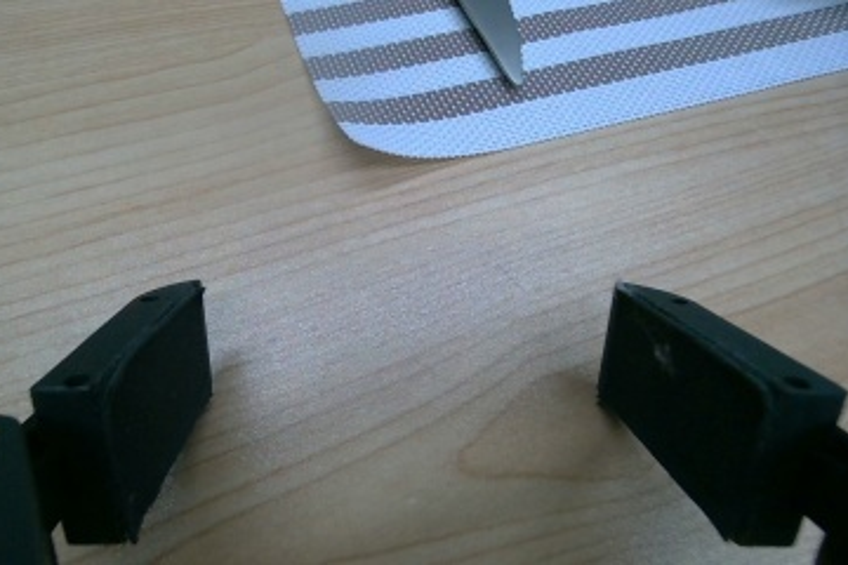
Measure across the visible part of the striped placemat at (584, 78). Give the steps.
Real span: about 14.1 cm
Opposite edges: (314, 78), (802, 78)
Apparent span = 802 - 314 = 488 px
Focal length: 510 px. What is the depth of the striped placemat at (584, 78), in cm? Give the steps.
Depth = focal length * real span / apparent span = 510 * 14.1 / 488 = 14.7 cm
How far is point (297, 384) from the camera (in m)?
0.104
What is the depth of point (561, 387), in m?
0.104
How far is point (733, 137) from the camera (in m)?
0.137
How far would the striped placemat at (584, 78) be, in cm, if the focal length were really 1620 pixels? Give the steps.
Depth = focal length * real span / apparent span = 1620 * 14.1 / 488 = 46.8 cm
